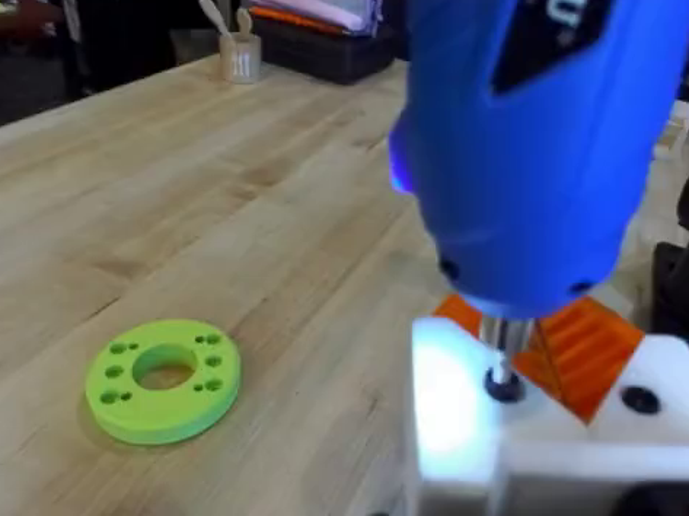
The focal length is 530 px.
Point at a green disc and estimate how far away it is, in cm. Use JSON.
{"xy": [147, 416], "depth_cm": 29.3}
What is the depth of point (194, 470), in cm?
29.2
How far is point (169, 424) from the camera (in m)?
0.291
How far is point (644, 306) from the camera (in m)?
0.460
